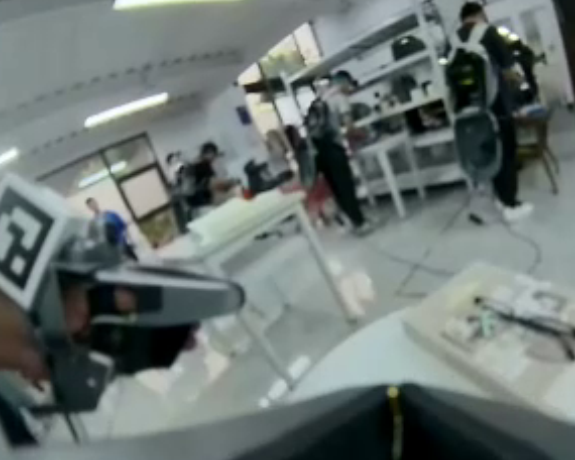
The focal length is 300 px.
Q1. What's the range from the camera to the spot at (x=362, y=231)?
Options: 1740 cm | 525 cm | 289 cm | 956 cm
A1. 289 cm

Q2. I'd like the distance from the camera to the spot at (x=271, y=247).
Options: 167 cm | 105 cm
A2. 167 cm

Q3. Tell me how far into the scene the spot at (x=372, y=307) sits, measured from the camera.
Options: 309 cm | 171 cm
A3. 171 cm

Q4. The spot at (x=414, y=188) vs the spot at (x=573, y=226): how much deeper into the scene is the first?
Options: 518 cm | 332 cm | 213 cm | 808 cm
A4. 213 cm

Q5. What is the direct line distance between the spot at (x=573, y=226) and the spot at (x=362, y=231)?
Options: 105 cm | 188 cm | 58 cm
A5. 188 cm

Q6. Looking at this photo, what's the depth of the spot at (x=269, y=333)?
Options: 210 cm | 434 cm
A6. 210 cm

Q7. How far into the scene is the spot at (x=170, y=31), counting from the camera?
Options: 117 cm | 346 cm | 68 cm | 201 cm
A7. 346 cm

